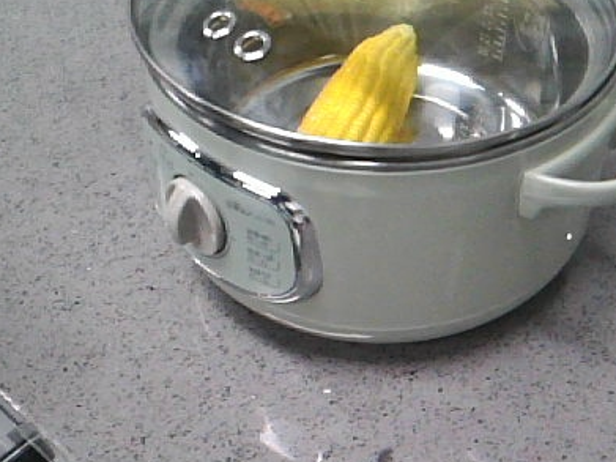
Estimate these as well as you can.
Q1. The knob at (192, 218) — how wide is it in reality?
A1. Around 3.9 centimetres across.

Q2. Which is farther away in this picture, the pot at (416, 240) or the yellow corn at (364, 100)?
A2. Probably the yellow corn.

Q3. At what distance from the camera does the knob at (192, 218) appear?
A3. Maybe 36.2 centimetres.

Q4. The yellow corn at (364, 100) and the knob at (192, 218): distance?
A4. I get 11.8 centimetres.

